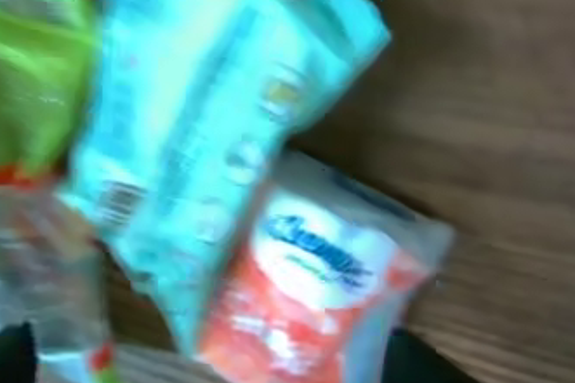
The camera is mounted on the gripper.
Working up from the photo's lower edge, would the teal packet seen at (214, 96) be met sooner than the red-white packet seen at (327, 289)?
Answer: no
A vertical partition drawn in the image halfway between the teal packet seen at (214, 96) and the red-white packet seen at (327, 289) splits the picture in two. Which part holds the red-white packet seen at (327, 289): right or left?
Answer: right
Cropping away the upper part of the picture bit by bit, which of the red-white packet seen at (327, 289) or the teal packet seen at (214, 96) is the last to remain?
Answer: the red-white packet
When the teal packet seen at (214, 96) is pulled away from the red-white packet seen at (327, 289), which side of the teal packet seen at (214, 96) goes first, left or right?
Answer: left
